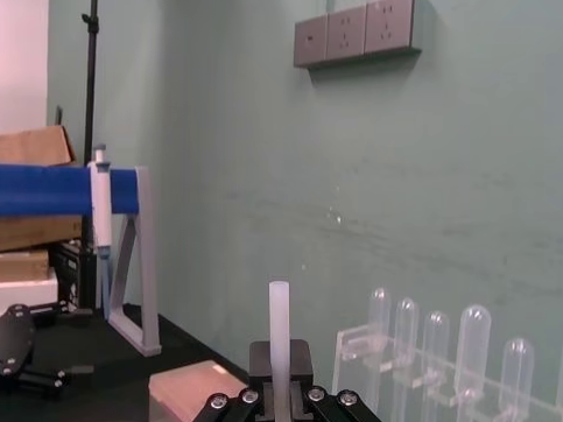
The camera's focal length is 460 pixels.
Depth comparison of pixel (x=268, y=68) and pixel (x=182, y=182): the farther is pixel (x=182, y=182).
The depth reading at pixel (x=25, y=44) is 2.258 metres.
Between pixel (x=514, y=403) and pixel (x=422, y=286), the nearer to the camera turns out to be pixel (x=514, y=403).
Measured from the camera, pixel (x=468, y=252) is 0.693 metres away.
